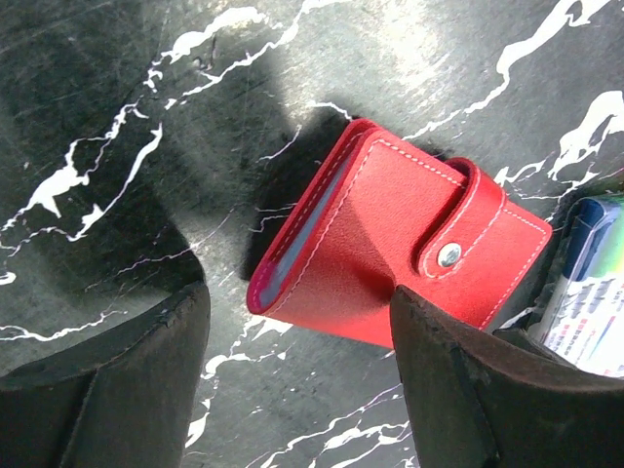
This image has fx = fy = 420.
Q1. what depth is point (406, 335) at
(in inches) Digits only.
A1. 4.9

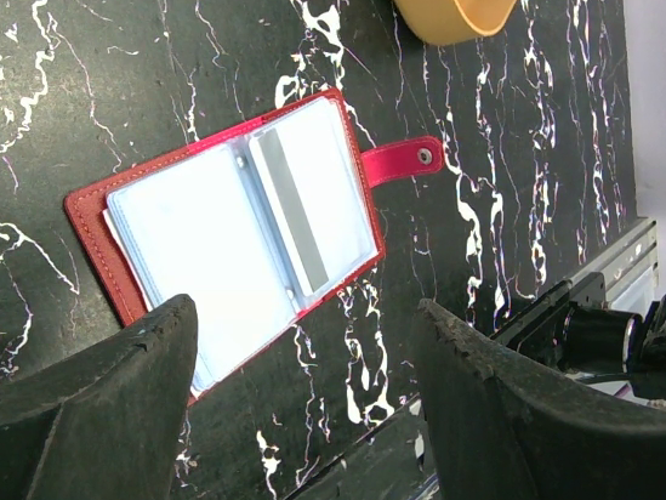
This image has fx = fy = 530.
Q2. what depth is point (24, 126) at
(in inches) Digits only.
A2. 7.2

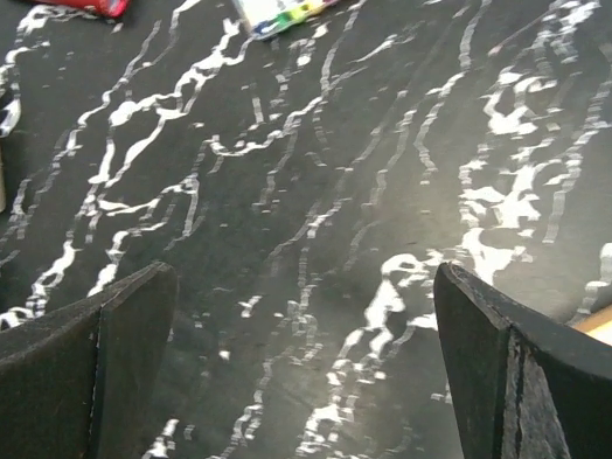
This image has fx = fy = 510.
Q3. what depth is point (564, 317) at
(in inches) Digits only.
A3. 11.3

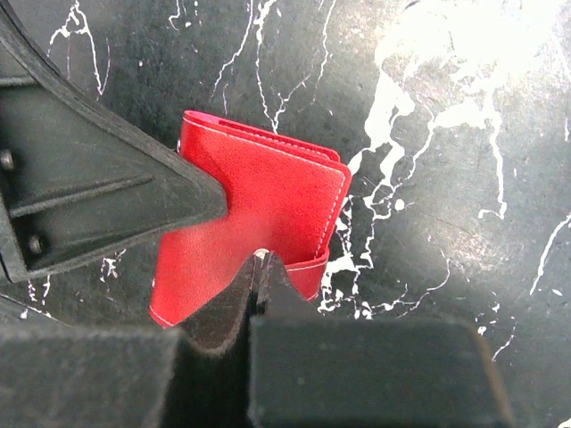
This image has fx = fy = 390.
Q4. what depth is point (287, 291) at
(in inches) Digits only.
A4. 4.1

